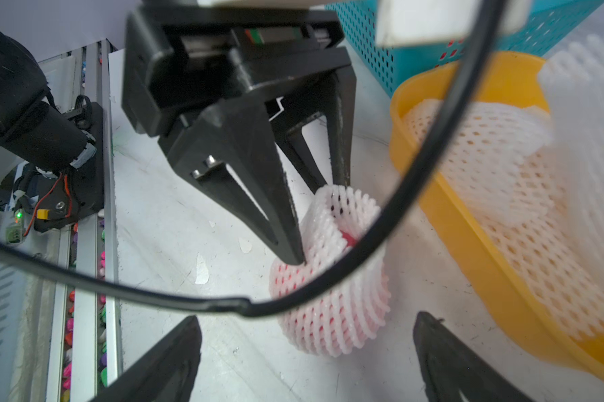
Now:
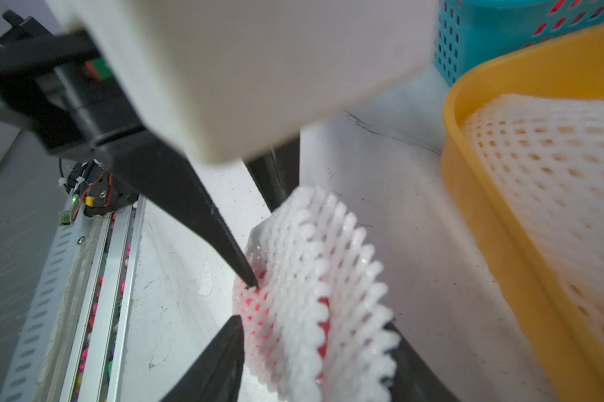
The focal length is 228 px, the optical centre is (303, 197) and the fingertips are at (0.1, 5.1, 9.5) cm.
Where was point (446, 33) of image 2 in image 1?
[384, 54]
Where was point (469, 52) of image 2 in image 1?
[400, 69]
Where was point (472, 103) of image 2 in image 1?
[407, 105]
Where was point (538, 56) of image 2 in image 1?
[444, 73]
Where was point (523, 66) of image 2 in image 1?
[436, 79]
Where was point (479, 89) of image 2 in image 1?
[411, 95]
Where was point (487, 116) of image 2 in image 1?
[417, 113]
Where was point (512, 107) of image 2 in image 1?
[432, 107]
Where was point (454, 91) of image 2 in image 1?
[396, 95]
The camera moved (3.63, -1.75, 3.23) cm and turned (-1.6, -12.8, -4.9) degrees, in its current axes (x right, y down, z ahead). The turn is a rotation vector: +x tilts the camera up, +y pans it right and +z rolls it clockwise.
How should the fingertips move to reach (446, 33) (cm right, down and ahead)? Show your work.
In image 1: (384, 54)
Lens distortion: small, but non-square pixels can throw off triangulation
Depth ≈ 19.5 cm
Right of the camera ≈ 12.3 cm
Down from the camera ≈ -13.1 cm
Offset = (right, down, depth) - fingertips = (12.3, -13.1, 19.5) - (0.1, 5.1, 9.5) = (12.2, -18.2, 10.0) cm
Would the fingertips close on that exact spot? no
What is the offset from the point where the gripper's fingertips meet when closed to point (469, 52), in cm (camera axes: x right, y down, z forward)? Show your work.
In image 1: (400, 69)
Lens distortion: small, but non-square pixels can throw off triangulation
Depth ≈ 17.5 cm
Right of the camera ≈ 12.8 cm
Down from the camera ≈ -10.4 cm
Offset = (right, down, depth) - fingertips = (12.8, -10.4, 17.5) - (0.1, 5.1, 9.5) = (12.7, -15.5, 8.0) cm
Would the fingertips close on that exact spot? no
